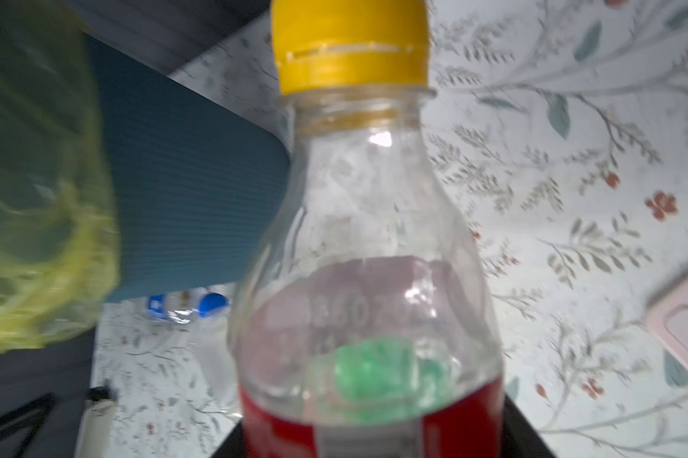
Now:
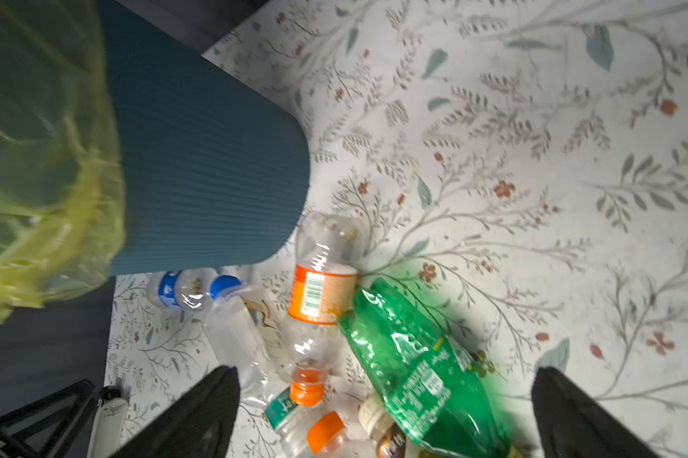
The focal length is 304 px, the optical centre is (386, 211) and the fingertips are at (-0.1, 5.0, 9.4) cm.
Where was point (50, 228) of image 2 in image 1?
[49, 280]
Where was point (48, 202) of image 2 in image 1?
[46, 258]
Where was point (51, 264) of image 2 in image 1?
[49, 309]
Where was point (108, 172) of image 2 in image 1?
[104, 225]
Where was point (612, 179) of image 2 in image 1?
[562, 238]
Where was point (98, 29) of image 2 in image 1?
[91, 87]
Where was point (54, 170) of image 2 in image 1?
[51, 229]
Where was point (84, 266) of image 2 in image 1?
[78, 307]
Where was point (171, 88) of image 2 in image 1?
[161, 134]
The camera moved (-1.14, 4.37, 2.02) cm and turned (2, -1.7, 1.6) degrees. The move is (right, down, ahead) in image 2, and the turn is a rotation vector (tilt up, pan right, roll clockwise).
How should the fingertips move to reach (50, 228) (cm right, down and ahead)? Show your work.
Same point in image 1: (49, 280)
Lens distortion: small
Without the rotation = (49, 280) rotated by (-2, 1.7, -1.6) degrees = (68, 298)
Parallax in y = 298 - 228 = 70 px
Pixels from centre = 298 - 211 = 87 px
Depth = (focal length * move down - pixels from centre * move ahead) / parallax = (304 * 4.37 - 87 * 2.02) / 70 = (1328.48 - 175.74) / 70 = 1152.74 / 70 = 16.5 cm
Right of the camera = (x - centre x) * depth / focal length = (50 - 386) * 16.5 / 304 = -18.2 cm
Down from the camera = (y - centre y) * depth / focal length = (228 - 211) * 16.5 / 304 = 0.9 cm
From the fingertips = (right, down, depth) - fingertips = (-18.2, 0.9, 16.5) - (-0.1, 5.0, 9.4) = (-18.1, -4.1, 7.1) cm
Between the fingers? no
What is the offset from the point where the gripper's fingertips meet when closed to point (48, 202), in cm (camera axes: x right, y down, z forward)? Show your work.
Same point in image 1: (46, 258)
Lens distortion: small
Without the rotation = (46, 258) rotated by (-2, 1.7, -1.6) degrees = (65, 276)
Parallax in y = 276 - 202 = 74 px
Pixels from centre = 276 - 211 = 65 px
Depth = (focal length * move down - pixels from centre * move ahead) / parallax = (304 * 4.37 - 65 * 2.02) / 74 = (1328.48 - 131.3) / 74 = 1197.18 / 74 = 16.2 cm
Right of the camera = (x - centre x) * depth / focal length = (48 - 386) * 16.2 / 304 = -18.0 cm
Down from the camera = (y - centre y) * depth / focal length = (202 - 211) * 16.2 / 304 = -0.5 cm
From the fingertips = (right, down, depth) - fingertips = (-18.0, -0.5, 16.2) - (-0.1, 5.0, 9.4) = (-17.9, -5.5, 6.8) cm
Between the fingers? no
